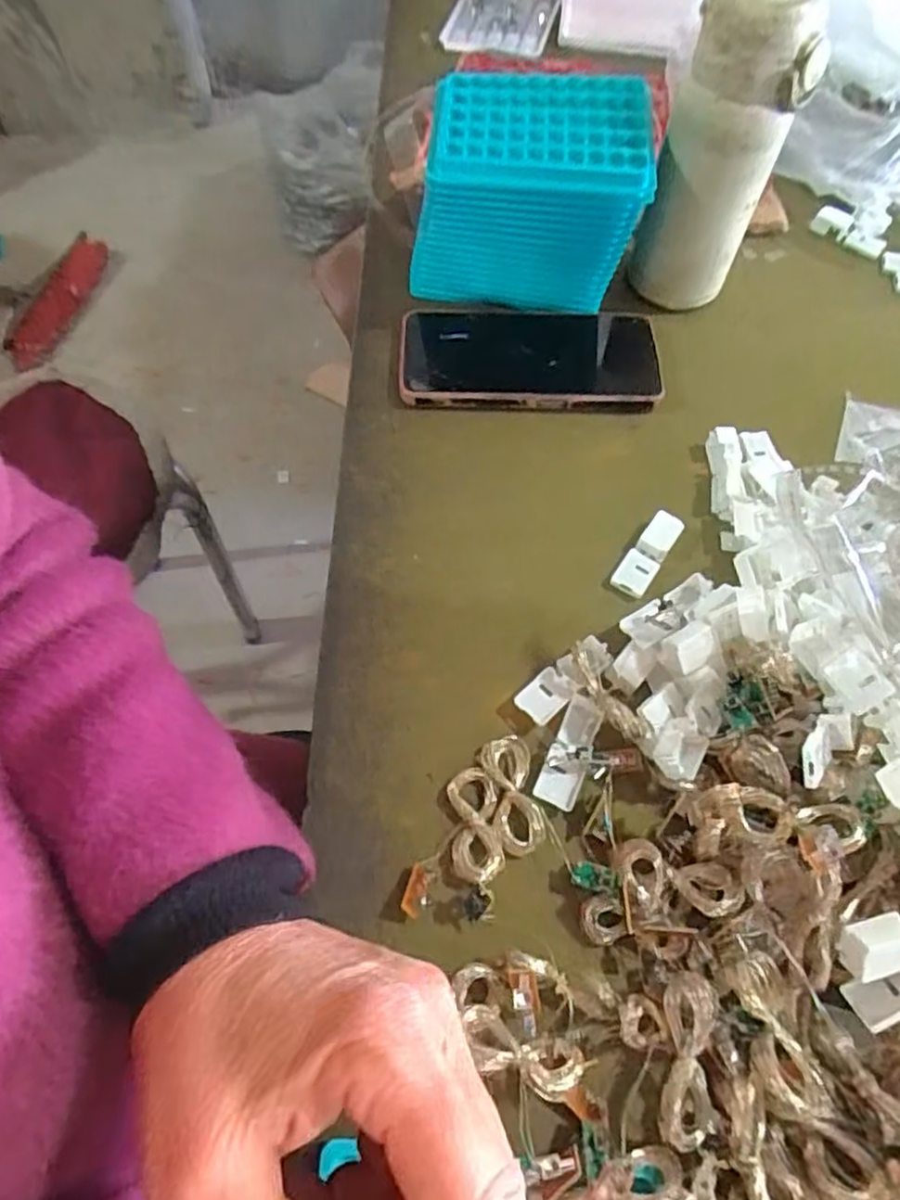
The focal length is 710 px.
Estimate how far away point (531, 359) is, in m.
0.45
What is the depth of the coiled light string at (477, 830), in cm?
32.3
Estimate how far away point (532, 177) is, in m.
0.41
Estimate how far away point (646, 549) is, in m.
0.39
